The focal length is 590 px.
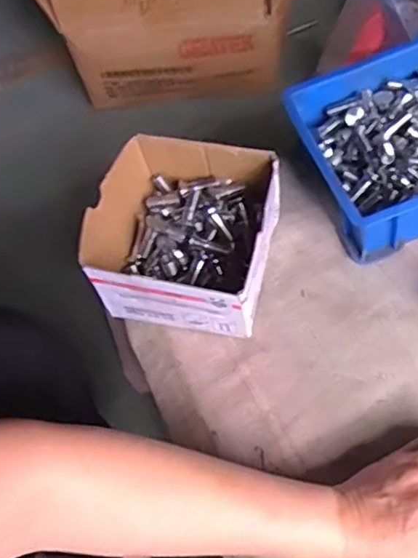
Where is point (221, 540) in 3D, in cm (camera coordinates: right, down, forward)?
(0.8, 15.9, 35.4)

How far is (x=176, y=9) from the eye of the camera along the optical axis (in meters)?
0.98

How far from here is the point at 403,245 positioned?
0.53 meters

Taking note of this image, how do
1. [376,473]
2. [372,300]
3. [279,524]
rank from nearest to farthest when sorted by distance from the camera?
[279,524] → [376,473] → [372,300]

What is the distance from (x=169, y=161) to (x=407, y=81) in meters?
0.24

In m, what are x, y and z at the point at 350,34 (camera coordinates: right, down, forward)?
(0.241, -0.415, 0.981)

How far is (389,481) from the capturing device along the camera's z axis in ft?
1.27

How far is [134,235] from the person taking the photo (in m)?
0.56

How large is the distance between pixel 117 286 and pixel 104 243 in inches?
2.24

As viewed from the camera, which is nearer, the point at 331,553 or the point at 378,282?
the point at 331,553

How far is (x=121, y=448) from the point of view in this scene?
0.33 meters

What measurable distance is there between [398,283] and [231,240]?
15.6 centimetres

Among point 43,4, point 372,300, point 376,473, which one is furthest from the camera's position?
point 43,4

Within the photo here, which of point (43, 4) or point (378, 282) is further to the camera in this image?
point (43, 4)

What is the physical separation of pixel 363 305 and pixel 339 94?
8.30 inches

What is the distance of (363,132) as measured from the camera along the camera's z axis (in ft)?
1.80

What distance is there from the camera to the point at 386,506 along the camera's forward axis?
0.37 meters

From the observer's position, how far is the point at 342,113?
0.57 metres

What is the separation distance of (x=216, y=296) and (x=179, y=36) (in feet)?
2.29

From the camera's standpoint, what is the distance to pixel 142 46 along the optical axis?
40.41 inches

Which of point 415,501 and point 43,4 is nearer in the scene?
point 415,501

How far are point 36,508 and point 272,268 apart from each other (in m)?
0.31

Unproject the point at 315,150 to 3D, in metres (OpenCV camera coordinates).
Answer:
(0.101, -0.121, 0.548)
